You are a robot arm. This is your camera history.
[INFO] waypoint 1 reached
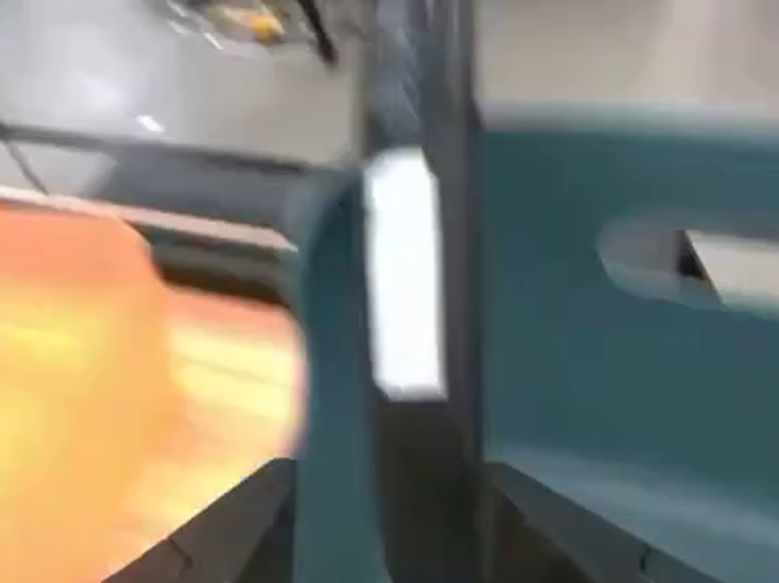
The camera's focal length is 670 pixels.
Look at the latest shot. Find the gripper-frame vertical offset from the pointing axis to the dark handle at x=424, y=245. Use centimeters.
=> 4 up
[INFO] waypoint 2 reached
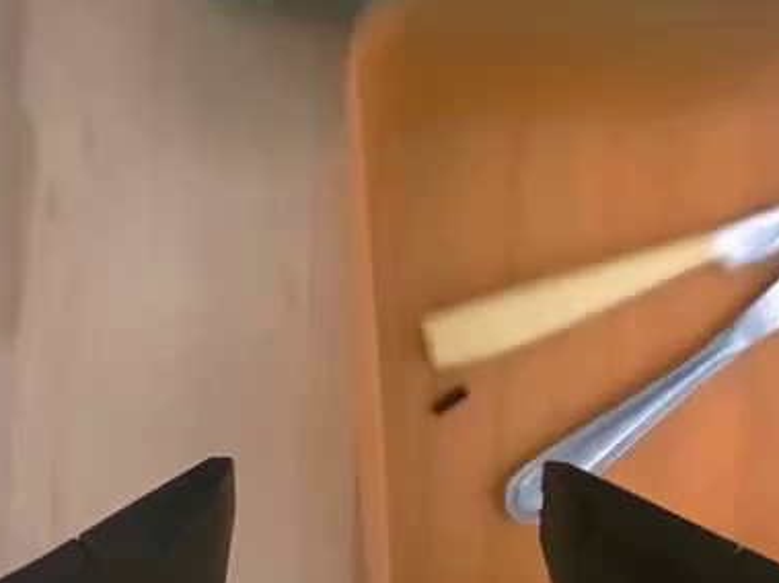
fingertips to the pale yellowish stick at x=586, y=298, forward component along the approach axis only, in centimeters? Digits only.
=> 13
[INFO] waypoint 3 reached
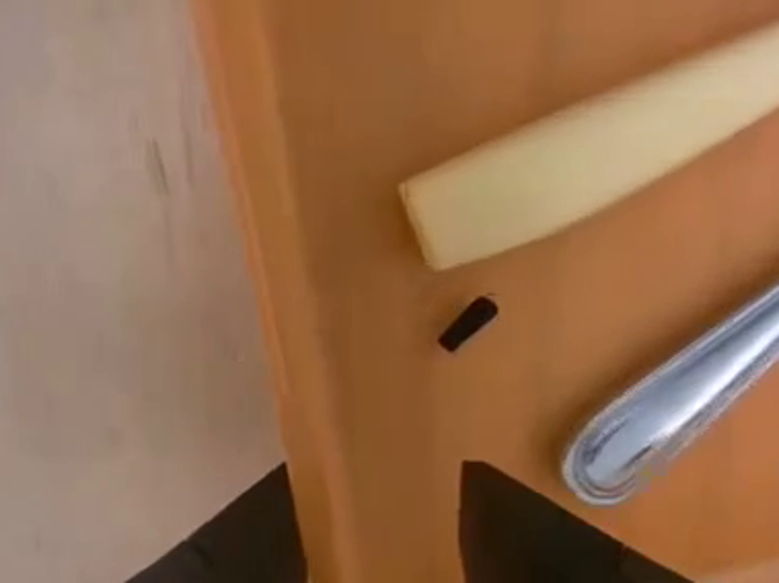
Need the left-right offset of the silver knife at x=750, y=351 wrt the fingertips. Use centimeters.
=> 8 right
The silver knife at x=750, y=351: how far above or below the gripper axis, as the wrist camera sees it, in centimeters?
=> 1 up
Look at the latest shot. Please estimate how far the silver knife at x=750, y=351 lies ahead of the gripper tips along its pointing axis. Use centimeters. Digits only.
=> 3
